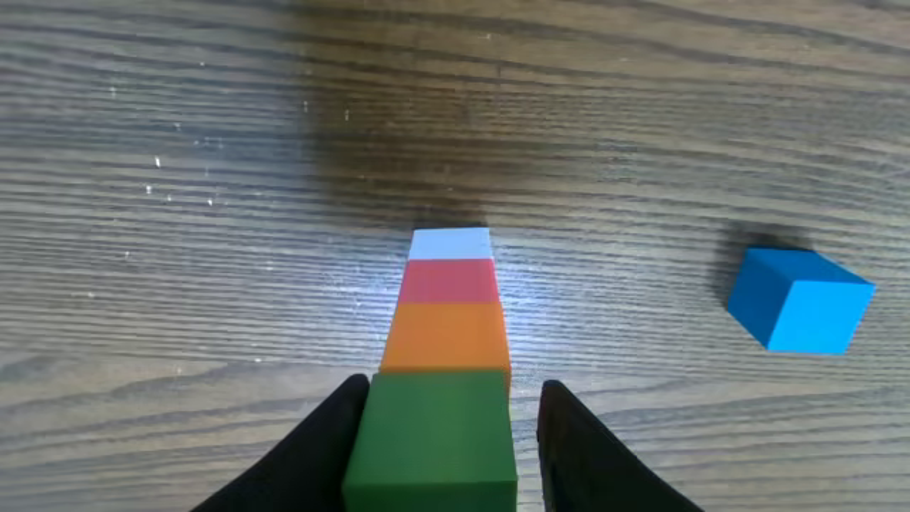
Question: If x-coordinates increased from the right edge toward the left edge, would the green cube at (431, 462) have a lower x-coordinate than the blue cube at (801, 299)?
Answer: no

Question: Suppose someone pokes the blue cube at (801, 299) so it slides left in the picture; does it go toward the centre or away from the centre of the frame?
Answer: toward the centre

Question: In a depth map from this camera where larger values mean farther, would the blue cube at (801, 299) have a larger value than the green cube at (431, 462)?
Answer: yes

